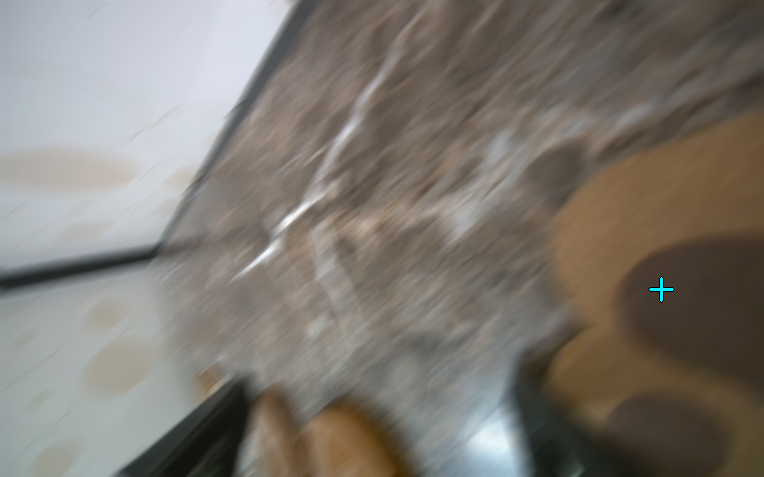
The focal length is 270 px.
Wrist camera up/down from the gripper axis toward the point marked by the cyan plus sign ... up
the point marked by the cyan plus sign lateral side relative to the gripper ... right
